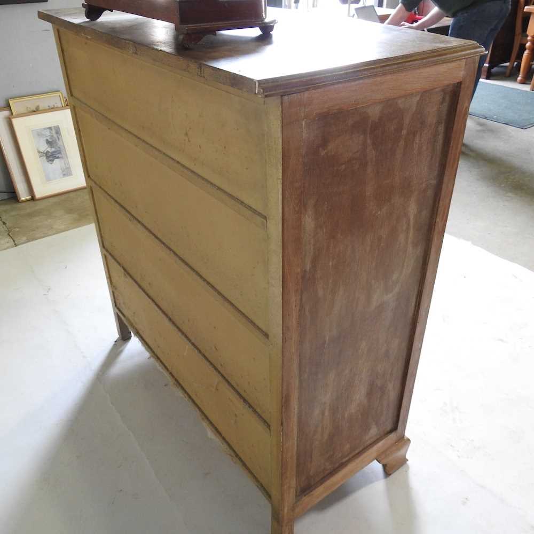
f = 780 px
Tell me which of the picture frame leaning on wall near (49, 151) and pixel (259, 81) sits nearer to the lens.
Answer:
pixel (259, 81)
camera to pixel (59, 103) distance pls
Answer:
463 cm
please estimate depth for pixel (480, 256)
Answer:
398 cm
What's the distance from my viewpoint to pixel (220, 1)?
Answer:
198 cm
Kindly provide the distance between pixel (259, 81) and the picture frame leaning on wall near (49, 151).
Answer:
319 cm
